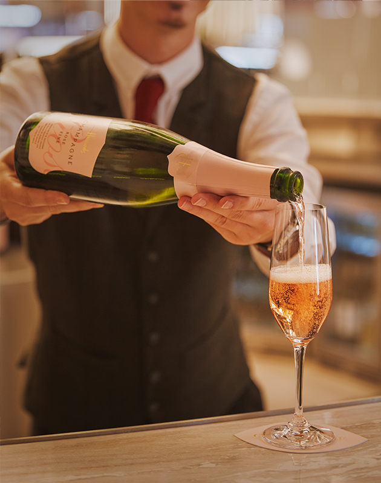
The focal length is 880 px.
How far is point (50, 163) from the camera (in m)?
0.896
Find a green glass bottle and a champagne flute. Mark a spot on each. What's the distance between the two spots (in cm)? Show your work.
Green glass bottle: pixel (135, 162), depth ≈ 93.4 cm
Champagne flute: pixel (299, 303), depth ≈ 79.2 cm
Offset across the image ≈ 21.0 cm
Depth offset = 93.4 − 79.2 = 14.2 cm
Straight-line distance = √(offset across the image² + depth offset²) = √(21.0² + 14.2²) = 25.4 cm
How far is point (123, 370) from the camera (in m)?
1.213
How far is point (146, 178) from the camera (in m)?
0.933
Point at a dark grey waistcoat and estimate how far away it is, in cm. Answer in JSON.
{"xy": [138, 278], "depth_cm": 120.4}
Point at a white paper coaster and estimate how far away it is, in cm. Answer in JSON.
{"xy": [334, 445], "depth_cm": 76.4}
